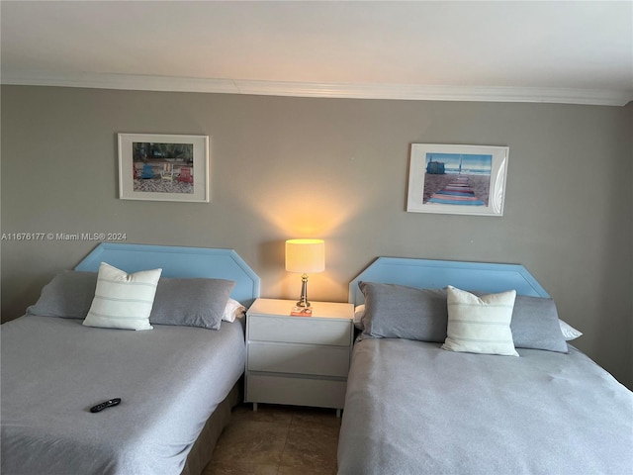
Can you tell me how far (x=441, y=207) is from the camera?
304 centimetres

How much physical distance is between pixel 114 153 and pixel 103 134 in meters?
0.16

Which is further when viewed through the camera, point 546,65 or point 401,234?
point 401,234

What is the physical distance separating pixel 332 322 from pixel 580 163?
1945 mm

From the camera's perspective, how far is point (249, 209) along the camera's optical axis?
3.17 metres

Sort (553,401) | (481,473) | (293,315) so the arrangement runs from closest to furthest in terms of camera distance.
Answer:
(481,473)
(553,401)
(293,315)

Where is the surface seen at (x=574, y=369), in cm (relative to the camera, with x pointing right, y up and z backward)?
(133, -68, -229)

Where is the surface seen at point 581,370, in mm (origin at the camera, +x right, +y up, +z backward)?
(1358, -683, -2287)

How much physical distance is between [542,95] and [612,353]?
5.95ft

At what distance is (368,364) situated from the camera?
7.36ft

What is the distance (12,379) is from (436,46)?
8.03 feet

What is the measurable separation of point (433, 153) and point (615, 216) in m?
1.28

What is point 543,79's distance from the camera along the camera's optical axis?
266 centimetres

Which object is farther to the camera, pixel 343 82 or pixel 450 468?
pixel 343 82

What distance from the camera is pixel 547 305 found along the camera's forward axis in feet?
8.87

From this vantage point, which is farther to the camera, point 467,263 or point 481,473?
point 467,263

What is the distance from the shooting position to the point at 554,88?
112 inches

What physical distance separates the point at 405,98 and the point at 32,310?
2.78 metres

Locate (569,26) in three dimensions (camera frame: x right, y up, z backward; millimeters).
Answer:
(1044, 873, -1842)

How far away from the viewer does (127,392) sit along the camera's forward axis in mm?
1854

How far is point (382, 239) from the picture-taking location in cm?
312

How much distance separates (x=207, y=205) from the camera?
3186 millimetres

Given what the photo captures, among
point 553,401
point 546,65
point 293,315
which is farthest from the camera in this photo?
point 293,315
